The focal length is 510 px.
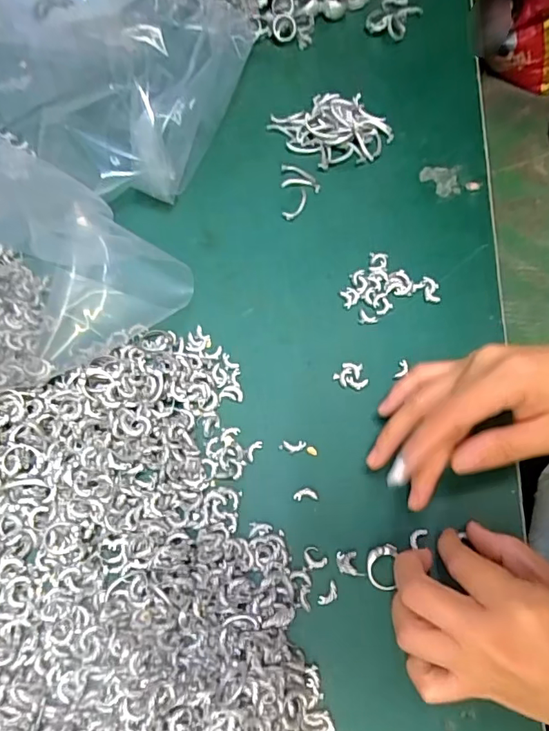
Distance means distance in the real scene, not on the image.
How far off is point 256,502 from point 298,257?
186 millimetres

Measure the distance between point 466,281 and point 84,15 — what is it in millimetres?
425

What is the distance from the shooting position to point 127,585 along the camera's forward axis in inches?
10.91

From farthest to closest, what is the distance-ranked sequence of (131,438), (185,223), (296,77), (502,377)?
(296,77)
(185,223)
(131,438)
(502,377)

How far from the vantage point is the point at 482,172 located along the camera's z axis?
1.337 ft

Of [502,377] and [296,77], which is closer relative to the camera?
[502,377]

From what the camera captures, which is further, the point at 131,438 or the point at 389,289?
the point at 389,289

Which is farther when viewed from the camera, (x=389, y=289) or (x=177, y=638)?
(x=389, y=289)

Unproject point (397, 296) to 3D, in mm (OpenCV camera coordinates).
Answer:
(87, -45, 359)

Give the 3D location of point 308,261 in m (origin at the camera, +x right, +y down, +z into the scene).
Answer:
(0.026, -0.072, 0.384)

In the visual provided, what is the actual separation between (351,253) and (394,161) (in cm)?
9.9

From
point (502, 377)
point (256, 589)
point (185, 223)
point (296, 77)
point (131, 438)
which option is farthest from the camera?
point (296, 77)

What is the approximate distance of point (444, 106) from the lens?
0.451 metres

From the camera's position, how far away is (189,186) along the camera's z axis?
0.423 m

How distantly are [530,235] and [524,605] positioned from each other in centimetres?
133.4

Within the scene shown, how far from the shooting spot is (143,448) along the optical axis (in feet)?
1.016

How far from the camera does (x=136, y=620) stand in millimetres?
269

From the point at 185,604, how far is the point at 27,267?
27.1 cm

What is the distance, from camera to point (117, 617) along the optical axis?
271 millimetres

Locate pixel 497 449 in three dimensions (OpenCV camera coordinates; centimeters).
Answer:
(11.4, 4.4, 25.0)

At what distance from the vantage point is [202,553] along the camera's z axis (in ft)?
0.921

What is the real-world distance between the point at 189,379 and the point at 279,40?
347 mm

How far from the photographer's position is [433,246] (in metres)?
0.377
